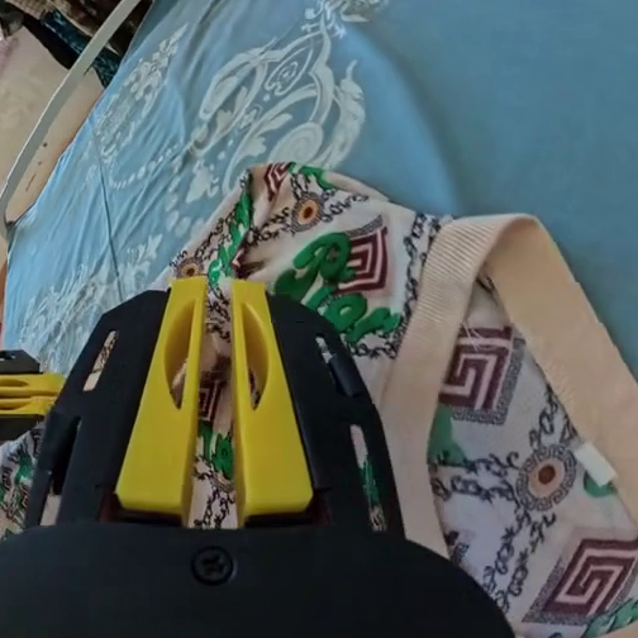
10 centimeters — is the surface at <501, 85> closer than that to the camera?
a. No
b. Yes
a
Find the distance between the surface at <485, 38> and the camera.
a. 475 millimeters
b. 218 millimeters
b
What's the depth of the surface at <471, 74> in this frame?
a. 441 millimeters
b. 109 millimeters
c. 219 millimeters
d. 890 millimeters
c
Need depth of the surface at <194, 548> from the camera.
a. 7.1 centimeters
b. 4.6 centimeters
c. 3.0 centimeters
b
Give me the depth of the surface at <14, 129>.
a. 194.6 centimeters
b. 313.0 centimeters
a
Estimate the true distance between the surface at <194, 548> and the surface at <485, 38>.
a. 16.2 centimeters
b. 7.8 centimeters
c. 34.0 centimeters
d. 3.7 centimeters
c
